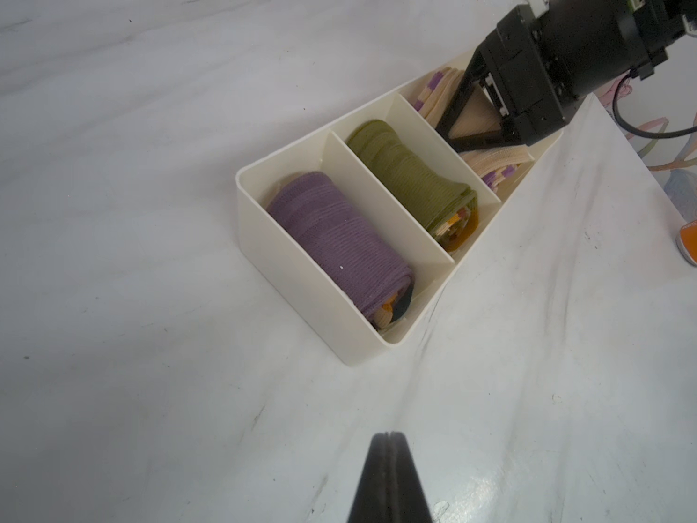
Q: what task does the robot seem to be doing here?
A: It seems to be placing or picking rolled fabric items in a divided box.
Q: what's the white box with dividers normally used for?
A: organizing small items
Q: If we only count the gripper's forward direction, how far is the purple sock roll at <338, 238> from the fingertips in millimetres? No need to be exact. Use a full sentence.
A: Only counting the approach direction, the purple sock roll at <338, 238> is forward of the fingertip plane by 112 millimetres.
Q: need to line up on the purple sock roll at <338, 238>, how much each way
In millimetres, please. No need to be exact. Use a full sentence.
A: Lining the jaws up with the purple sock roll at <338, 238> requires a translation of 28 millimetres to the left and 22 millimetres up.
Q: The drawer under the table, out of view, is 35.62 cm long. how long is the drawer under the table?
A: 35.62 cm
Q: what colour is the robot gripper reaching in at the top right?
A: The gripper is black.
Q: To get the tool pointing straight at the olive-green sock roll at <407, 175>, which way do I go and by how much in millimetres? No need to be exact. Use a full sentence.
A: Lining up the fingers on the olive-green sock roll at <407, 175> means moving them 15 millimetres to the right and 46 millimetres up.
